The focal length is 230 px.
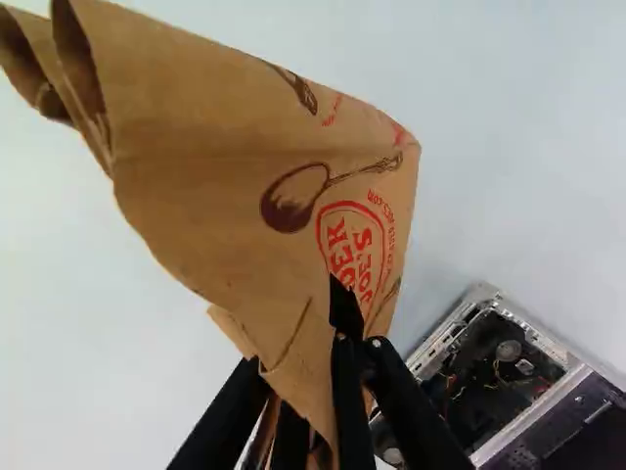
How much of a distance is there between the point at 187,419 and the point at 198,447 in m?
0.901

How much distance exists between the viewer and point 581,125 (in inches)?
20.20

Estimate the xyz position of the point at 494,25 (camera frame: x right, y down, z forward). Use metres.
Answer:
(0.367, -0.464, 0.478)

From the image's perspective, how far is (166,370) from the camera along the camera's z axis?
0.687 meters

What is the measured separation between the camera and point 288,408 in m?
0.093

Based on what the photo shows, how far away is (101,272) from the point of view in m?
0.616

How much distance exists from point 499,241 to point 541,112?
30.0 centimetres

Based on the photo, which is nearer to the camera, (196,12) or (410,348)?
(196,12)

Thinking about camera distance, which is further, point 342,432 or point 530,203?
point 530,203

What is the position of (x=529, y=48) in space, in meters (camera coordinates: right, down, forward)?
(0.447, -0.420, 0.481)

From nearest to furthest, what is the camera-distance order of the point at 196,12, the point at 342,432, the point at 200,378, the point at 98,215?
the point at 342,432 → the point at 196,12 → the point at 98,215 → the point at 200,378

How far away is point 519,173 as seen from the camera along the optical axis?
53.7cm

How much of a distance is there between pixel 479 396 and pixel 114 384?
3.308 ft

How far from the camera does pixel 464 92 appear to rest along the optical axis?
50.9cm

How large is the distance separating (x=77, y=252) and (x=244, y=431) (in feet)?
2.621

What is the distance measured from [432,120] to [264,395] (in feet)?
1.996

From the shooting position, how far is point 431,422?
0.087 meters

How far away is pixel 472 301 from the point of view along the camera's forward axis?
0.544m

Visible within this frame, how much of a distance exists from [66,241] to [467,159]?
3.386 feet

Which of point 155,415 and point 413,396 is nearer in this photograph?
point 413,396

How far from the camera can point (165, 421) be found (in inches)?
28.80

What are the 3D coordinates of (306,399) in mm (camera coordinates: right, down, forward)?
(-6, 65, 97)

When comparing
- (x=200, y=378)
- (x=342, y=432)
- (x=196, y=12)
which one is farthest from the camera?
(x=200, y=378)
